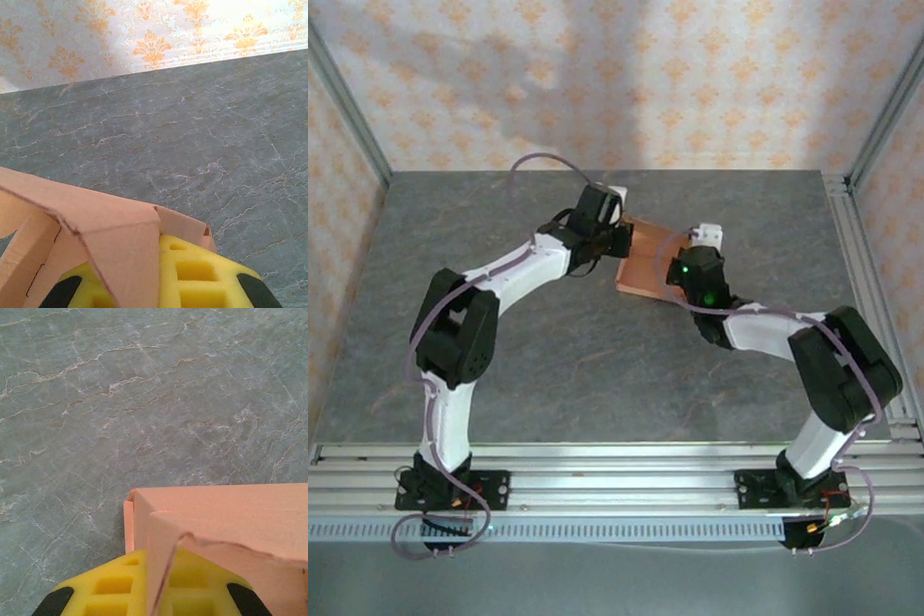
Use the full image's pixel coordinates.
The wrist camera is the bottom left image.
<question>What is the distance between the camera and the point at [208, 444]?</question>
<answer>~0.250 m</answer>
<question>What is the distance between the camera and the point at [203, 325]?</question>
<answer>~0.304 m</answer>
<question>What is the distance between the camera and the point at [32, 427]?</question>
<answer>~0.215 m</answer>
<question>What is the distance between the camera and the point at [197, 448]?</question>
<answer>~0.245 m</answer>
